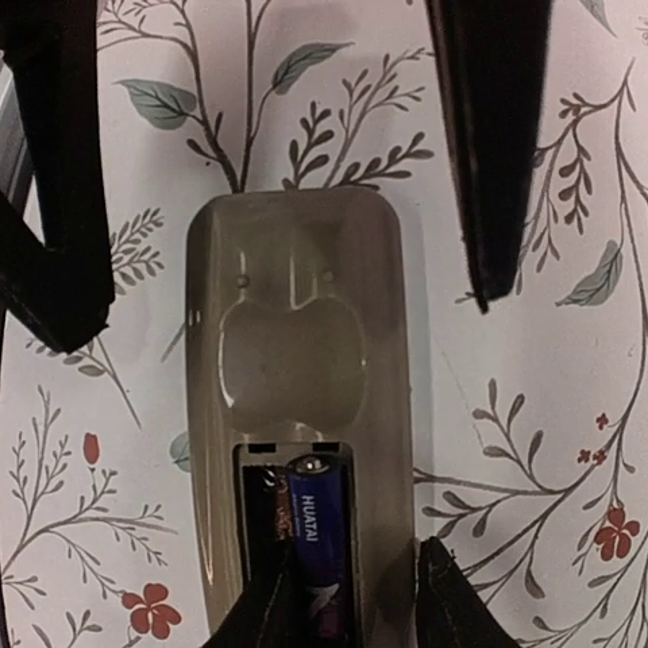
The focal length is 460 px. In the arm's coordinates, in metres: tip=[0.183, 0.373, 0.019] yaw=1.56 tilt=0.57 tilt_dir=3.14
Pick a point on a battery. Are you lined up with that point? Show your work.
Battery: at (316, 482)
Where the gripper would land: (356, 556)
Error right in the image ≈ -0.007 m
Error up in the image ≈ 0.021 m
Image right, in the arm's axes = (cos(yaw), sin(yaw)) = (cos(1.56), sin(1.56)) = (0.011, 1.000)
Image up, in the arm's axes = (-sin(yaw), cos(yaw)) = (-1.000, 0.011)
Move = error right × image right + error up × image up = -0.007 × (0.011, 1.000) + 0.021 × (-1.000, 0.011) = (-0.021, -0.007) m
New position = tip + move = (0.183, 0.373) + (-0.021, -0.007) = (0.162, 0.366) m
Distance to move = √((-0.021)² + (-0.007)²) = 0.022 m
Lined up (within 0.02 m)? 0.022 ≥ 0.02, so no
